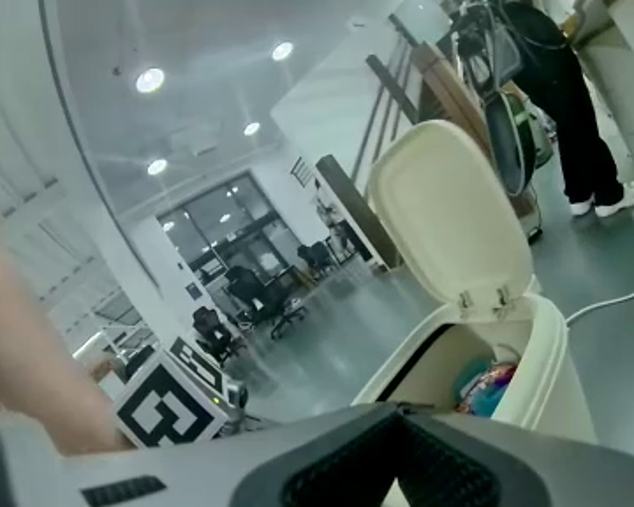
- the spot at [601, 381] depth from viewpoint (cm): 32.1
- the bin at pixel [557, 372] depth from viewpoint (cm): 16.1
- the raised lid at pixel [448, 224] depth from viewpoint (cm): 30.1
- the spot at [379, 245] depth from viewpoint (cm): 261.4
